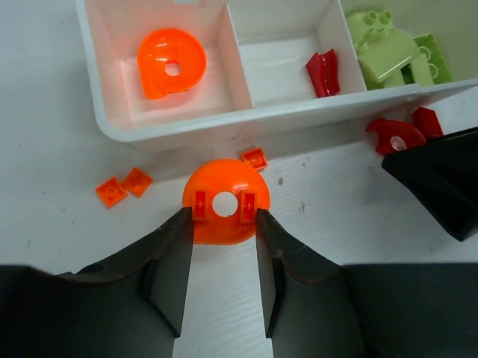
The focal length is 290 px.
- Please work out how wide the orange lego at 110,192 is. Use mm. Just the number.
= 16
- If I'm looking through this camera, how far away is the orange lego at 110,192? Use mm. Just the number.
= 201
